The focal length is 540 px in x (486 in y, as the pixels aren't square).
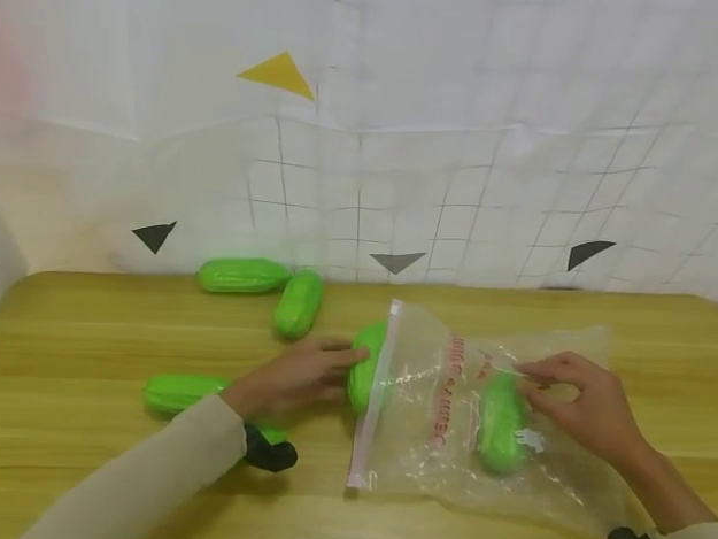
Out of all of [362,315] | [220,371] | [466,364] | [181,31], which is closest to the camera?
[181,31]

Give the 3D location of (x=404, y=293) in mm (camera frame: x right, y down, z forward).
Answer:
(65, 38, 773)

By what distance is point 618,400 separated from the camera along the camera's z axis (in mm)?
517

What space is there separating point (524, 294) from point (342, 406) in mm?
337

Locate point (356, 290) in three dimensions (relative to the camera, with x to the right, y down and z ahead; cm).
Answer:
(-0.3, 3.3, 77.5)

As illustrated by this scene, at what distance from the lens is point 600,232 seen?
71.9 centimetres

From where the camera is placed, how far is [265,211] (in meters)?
0.687

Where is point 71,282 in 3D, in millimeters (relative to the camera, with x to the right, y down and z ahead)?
(-397, 21, 748)

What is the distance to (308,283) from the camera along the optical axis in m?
0.723

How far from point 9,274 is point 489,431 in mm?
652

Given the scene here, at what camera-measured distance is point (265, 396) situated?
1.715ft

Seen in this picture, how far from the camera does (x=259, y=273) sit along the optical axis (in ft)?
2.448

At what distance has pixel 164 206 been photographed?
0.671m

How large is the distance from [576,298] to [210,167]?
0.541 meters

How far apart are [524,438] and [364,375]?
0.598 ft

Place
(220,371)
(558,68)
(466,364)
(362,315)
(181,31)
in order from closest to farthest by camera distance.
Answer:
(181,31) → (558,68) → (466,364) → (220,371) → (362,315)

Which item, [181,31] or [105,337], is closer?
[181,31]

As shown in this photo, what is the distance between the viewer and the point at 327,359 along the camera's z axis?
0.565m

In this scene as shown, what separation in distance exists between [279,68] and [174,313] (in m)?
0.392

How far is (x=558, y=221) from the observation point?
2.294 ft

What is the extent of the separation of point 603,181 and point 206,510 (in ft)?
1.967

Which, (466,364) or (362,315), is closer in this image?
(466,364)
